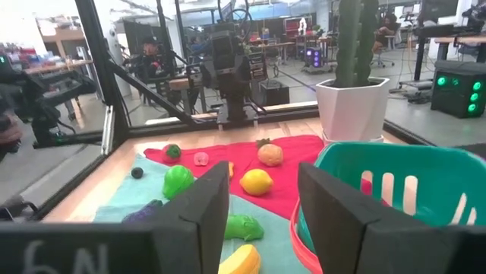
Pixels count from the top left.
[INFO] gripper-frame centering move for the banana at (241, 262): left 0.5 in, then down 6.3 in
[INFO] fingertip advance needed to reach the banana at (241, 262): 4.0 in
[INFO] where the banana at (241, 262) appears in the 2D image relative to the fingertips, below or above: below
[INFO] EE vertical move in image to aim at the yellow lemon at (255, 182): down
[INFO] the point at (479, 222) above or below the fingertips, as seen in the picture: below
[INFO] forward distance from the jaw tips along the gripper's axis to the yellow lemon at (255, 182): 10.1 in
